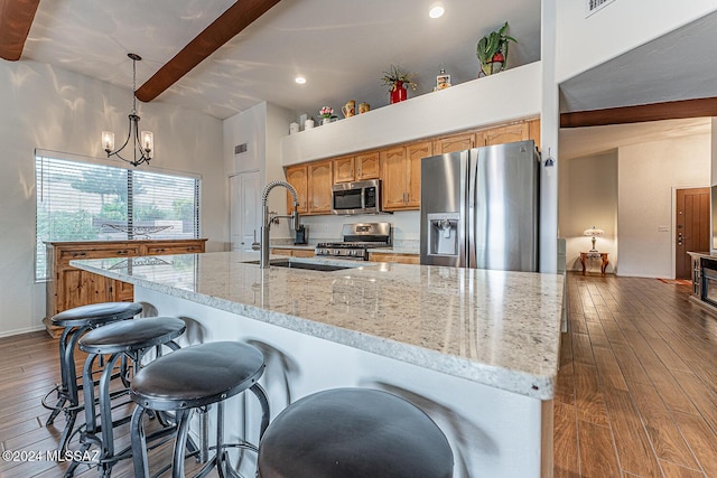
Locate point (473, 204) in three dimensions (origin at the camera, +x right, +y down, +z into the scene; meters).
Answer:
(0.98, -0.30, 2.71)

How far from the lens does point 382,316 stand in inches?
28.4

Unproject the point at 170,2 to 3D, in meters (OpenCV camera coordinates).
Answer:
(-1.54, -1.93, 2.59)

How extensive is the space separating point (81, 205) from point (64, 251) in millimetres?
829

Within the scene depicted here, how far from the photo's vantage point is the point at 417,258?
11.0 feet

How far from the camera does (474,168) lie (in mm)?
2727

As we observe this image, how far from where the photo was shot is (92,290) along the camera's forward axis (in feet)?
11.6

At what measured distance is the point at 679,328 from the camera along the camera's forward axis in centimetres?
346

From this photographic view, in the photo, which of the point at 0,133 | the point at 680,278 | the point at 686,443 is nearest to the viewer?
the point at 686,443

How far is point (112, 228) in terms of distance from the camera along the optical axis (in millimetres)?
4152

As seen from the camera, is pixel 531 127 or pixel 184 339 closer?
pixel 184 339

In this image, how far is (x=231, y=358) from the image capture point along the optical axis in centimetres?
107

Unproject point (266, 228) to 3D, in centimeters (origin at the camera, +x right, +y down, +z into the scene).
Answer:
(-52, -6, 180)

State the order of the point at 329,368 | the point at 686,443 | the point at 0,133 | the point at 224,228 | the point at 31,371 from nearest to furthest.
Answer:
the point at 329,368 < the point at 686,443 < the point at 31,371 < the point at 0,133 < the point at 224,228

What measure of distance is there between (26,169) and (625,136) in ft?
31.1

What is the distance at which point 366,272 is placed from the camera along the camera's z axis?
1493mm

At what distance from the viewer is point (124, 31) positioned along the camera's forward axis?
2969 mm

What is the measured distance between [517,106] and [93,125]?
4.85 m

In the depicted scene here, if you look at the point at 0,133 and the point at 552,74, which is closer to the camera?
the point at 552,74

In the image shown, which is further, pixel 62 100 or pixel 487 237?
pixel 62 100

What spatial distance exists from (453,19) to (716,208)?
191 inches

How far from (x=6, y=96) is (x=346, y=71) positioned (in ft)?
12.0

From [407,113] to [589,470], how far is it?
11.0ft
